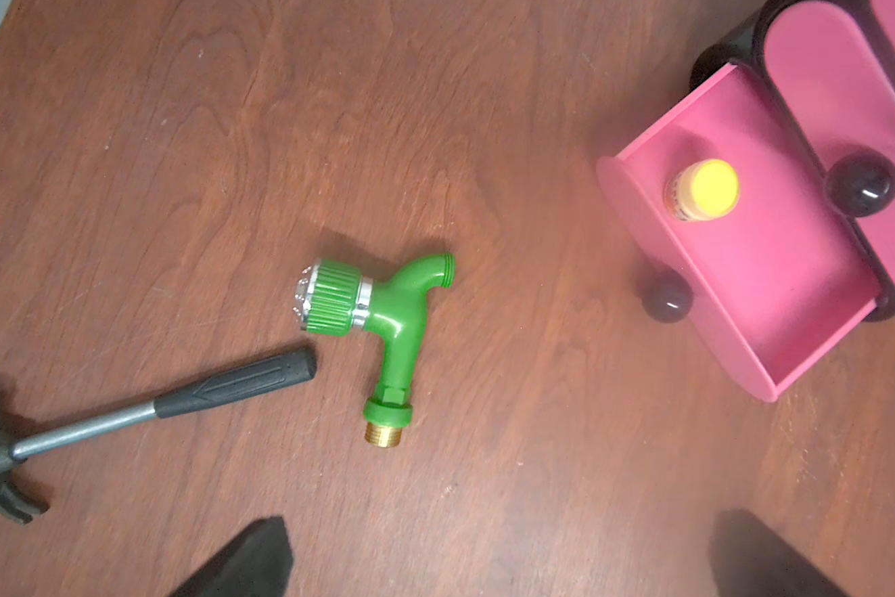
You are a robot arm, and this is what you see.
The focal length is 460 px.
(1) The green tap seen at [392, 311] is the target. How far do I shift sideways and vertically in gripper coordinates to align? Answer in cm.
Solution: left 6.3 centimetres, down 4.5 centimetres
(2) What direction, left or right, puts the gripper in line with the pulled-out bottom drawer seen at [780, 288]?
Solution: right
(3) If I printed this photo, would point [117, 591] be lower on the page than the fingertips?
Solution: yes
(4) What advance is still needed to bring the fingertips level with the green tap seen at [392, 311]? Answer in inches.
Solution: roughly 6.0 inches
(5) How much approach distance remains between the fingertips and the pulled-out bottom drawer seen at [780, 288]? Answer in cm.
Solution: roughly 21.4 centimetres
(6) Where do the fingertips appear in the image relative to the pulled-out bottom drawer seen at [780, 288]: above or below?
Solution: below
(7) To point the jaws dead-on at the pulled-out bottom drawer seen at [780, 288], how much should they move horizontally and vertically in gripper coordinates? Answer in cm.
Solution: right 19.1 centimetres, down 6.7 centimetres
